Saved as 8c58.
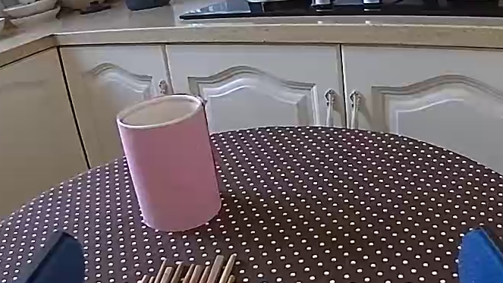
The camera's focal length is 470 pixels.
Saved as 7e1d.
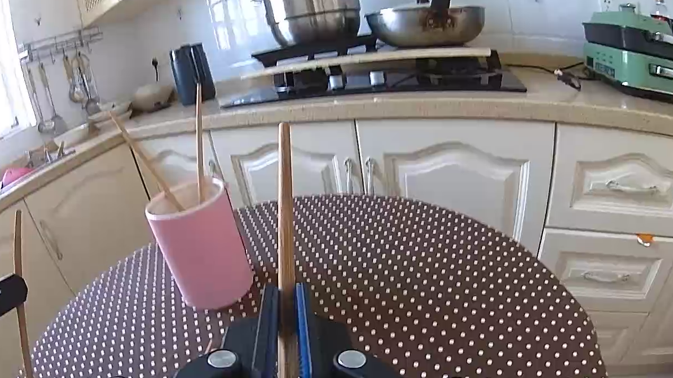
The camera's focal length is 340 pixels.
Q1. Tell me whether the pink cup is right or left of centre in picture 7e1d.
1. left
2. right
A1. 1

